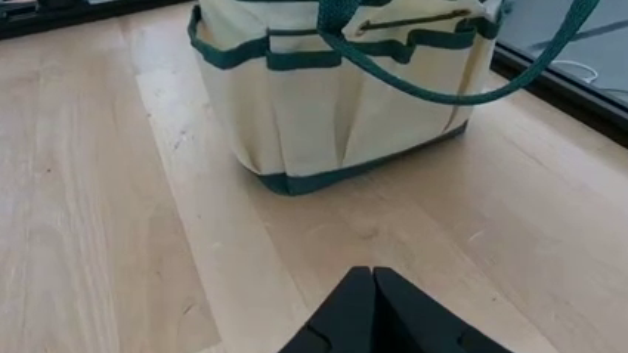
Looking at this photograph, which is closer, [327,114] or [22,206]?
[327,114]

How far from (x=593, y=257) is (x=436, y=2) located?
0.528 ft

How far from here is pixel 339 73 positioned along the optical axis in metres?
0.265

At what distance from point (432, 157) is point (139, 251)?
0.207 meters

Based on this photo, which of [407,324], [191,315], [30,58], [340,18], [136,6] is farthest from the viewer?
[136,6]

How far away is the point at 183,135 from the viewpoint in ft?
1.290

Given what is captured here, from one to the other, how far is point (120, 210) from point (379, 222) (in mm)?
173

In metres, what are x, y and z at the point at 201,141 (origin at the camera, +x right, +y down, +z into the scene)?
(-0.089, -0.028, 0.383)

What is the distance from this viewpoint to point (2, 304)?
262 mm

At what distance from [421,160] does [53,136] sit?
1.001 ft

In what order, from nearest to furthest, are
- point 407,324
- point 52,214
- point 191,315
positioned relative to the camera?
1. point 407,324
2. point 191,315
3. point 52,214

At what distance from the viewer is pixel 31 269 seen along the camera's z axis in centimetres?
28.3

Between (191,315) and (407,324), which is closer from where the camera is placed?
(407,324)

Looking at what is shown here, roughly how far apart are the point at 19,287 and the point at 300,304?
0.541 ft

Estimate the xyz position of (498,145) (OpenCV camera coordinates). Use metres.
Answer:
(0.135, -0.022, 0.348)

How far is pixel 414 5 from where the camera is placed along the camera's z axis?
0.243 meters

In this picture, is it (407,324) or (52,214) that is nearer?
(407,324)

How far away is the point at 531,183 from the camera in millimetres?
310

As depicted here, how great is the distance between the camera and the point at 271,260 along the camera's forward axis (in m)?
0.274

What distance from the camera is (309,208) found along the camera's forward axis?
1.007 feet

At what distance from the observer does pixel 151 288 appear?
0.864 ft

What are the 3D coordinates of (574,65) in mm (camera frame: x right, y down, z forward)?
(1242, -528, 2282)

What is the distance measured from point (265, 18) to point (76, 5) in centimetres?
51.2
